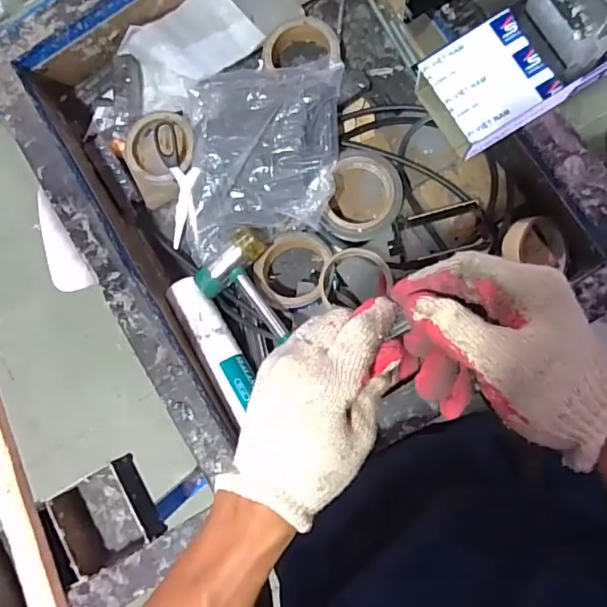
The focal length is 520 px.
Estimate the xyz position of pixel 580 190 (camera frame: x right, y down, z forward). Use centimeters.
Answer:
(28.8, -11.8, 53.4)

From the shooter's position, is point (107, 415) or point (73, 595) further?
point (107, 415)

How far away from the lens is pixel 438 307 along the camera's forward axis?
31.0 cm

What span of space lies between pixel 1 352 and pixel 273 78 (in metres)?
1.182

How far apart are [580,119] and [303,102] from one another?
3.525 feet

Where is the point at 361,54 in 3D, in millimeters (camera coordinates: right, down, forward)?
(78, -336, 687)

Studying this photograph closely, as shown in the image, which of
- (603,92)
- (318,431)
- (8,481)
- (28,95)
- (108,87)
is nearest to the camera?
(318,431)

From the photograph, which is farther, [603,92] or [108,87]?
[603,92]

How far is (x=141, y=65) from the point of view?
28.06 inches

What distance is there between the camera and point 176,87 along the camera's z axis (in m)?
0.676

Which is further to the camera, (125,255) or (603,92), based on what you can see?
(603,92)

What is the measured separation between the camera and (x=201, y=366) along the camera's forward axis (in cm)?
62.0

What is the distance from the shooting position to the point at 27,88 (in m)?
0.630

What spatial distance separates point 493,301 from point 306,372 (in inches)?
4.63

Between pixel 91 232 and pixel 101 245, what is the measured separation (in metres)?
0.022

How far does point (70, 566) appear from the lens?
1.889 ft

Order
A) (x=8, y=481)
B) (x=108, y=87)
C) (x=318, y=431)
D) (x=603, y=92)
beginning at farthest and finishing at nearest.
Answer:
1. (x=603, y=92)
2. (x=108, y=87)
3. (x=8, y=481)
4. (x=318, y=431)

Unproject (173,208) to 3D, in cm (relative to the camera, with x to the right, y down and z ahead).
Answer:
(-17.7, -13.1, 70.3)

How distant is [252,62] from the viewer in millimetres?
693

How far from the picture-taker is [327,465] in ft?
1.012

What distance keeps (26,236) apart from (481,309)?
1.416 metres

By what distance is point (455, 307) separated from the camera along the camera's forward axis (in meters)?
0.308

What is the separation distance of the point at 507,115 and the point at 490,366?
12.48 inches
